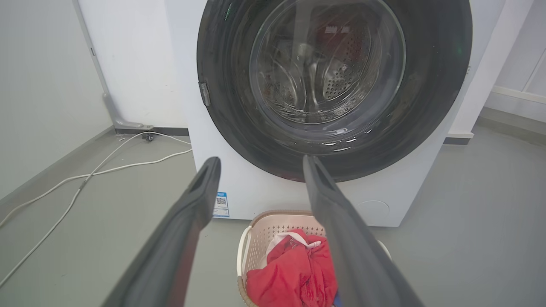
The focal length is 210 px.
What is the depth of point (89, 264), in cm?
56.4
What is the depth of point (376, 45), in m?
0.417
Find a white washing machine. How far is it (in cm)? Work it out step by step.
Position in the image: (323, 78)
Edge pixels: (186, 113), (455, 113)
Apparent size = 455 - 186 = 269 px
True size ≈ 59.5 cm
Distance from the camera = focal length × true size / apparent size = 210 × 59.5 / 269 = 46.4 cm
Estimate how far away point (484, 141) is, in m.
1.142
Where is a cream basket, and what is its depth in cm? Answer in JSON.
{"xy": [275, 222], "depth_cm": 55.1}
